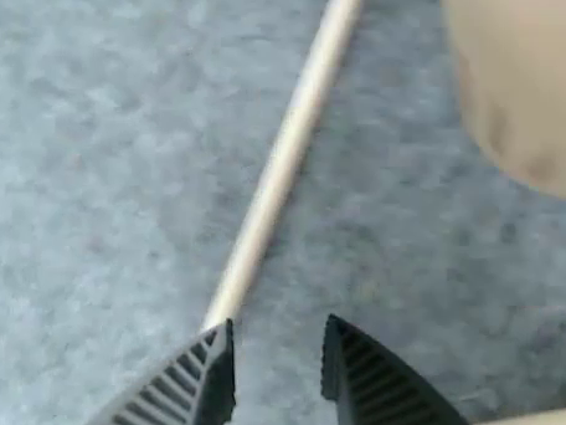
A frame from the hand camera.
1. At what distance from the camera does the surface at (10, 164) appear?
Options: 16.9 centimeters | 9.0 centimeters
16.9 centimeters
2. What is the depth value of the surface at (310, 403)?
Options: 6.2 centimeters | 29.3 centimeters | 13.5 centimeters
13.5 centimeters
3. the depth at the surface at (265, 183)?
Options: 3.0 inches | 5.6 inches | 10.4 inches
5.6 inches
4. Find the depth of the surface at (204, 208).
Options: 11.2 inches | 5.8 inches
5.8 inches
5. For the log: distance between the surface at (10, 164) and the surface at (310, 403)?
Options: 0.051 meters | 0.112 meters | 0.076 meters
0.112 meters
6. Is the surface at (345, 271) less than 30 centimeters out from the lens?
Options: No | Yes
Yes
